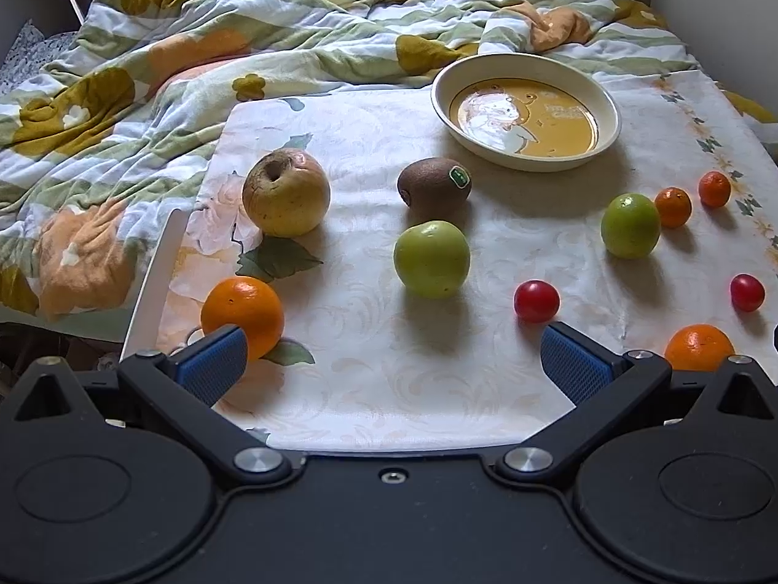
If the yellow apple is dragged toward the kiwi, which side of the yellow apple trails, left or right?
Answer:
left
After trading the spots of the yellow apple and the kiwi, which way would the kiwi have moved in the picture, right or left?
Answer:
left
